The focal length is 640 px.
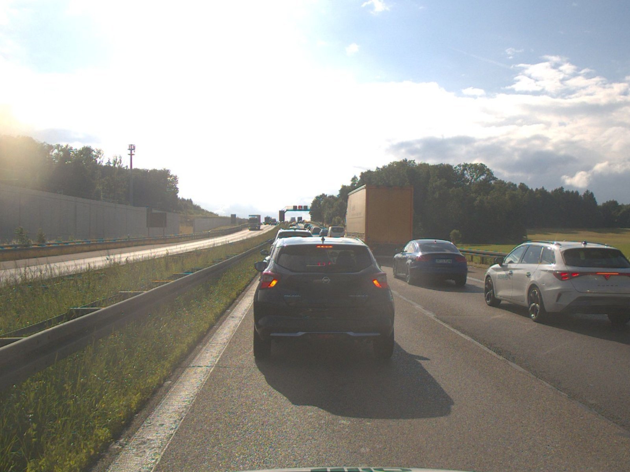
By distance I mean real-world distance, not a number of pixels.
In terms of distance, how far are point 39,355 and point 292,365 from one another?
3185 mm

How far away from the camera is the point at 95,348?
5.45 metres

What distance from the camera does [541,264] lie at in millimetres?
11837

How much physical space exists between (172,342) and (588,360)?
5.22 m

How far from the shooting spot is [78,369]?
5817 mm

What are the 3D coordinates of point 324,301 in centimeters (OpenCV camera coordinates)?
(11, 74, 748)

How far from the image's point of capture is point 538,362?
7693 mm

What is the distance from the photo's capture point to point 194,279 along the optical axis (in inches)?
489

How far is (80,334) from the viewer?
601 cm

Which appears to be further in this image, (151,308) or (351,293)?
(151,308)

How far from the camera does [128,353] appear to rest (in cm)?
642

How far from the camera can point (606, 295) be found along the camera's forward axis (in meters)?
10.7

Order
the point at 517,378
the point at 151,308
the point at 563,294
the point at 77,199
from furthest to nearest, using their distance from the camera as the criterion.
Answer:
the point at 77,199, the point at 563,294, the point at 151,308, the point at 517,378

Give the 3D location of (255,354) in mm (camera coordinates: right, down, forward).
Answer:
(-757, 1441, 8089)

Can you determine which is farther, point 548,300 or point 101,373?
point 548,300

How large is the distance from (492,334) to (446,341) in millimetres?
1021

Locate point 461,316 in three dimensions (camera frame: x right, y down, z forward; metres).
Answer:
(2.76, 1.45, 11.93)

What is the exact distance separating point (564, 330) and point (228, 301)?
6.54m

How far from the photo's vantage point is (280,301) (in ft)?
24.7

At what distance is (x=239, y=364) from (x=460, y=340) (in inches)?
136

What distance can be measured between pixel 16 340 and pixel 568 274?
8.89 m

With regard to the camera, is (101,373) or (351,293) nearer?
(101,373)

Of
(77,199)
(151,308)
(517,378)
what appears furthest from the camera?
(77,199)
